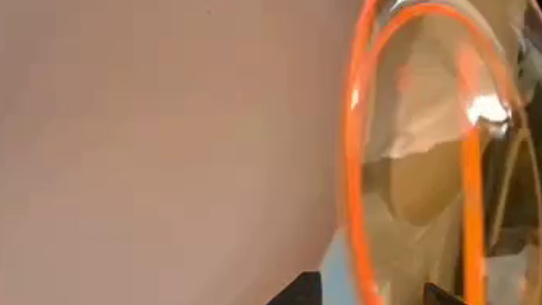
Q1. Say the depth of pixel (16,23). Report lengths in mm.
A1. I'd estimate 140 millimetres.

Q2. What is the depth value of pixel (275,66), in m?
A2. Depth: 0.227 metres.

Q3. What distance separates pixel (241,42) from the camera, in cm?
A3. Maybe 20.7 centimetres.

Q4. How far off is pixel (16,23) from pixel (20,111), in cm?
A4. Around 2.3 centimetres, point to point.

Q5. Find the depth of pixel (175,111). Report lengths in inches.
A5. It's 7.5 inches away.

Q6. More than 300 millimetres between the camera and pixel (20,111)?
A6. no

